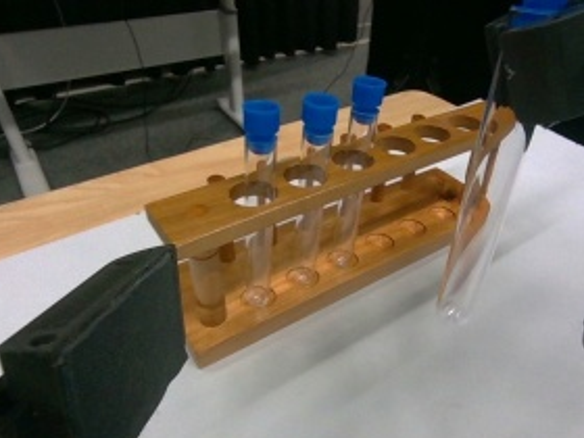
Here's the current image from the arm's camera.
Q: Roughly how long would you say the blue cap @ (x=259, y=109) is? [cm]
A: 2.2 cm.
Q: Tell me how far into the scene the blue-capped test tube @ (x=368, y=88) sits, measured from the camera. [cm]
A: 21.8 cm.
Q: Depth of the blue cap @ (x=259, y=109) from the viewer? [cm]
A: 19.4 cm.
Q: Determine whether the blue cap @ (x=259, y=109) is narrower than 3 cm.
A: Yes.
